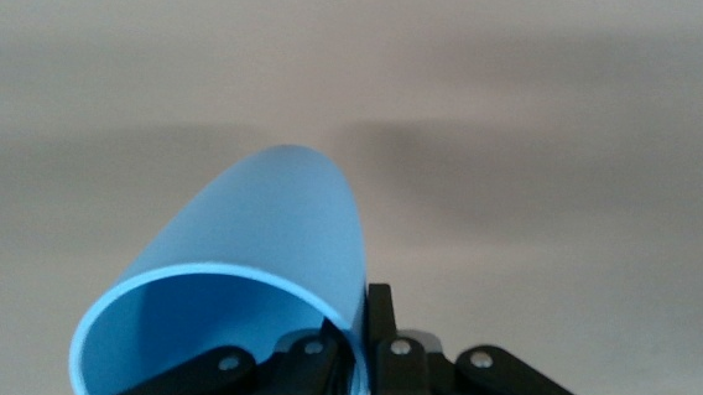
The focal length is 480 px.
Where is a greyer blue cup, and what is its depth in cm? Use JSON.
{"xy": [260, 260], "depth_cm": 11.9}
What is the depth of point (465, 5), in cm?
28.9
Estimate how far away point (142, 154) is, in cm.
31.9
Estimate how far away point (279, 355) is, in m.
0.115
